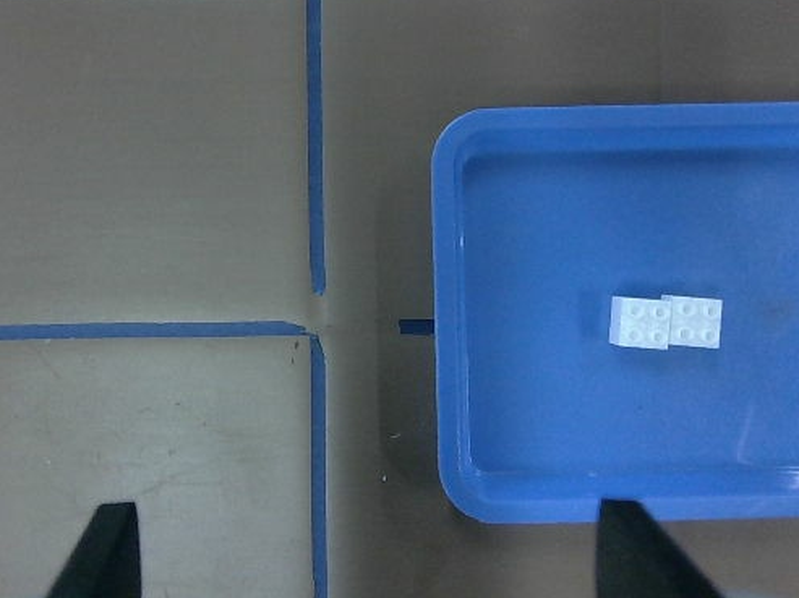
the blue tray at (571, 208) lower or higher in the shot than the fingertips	higher
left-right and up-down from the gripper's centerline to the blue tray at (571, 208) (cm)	16.1 to the right, then 3.8 up
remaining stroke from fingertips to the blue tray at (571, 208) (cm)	36.4
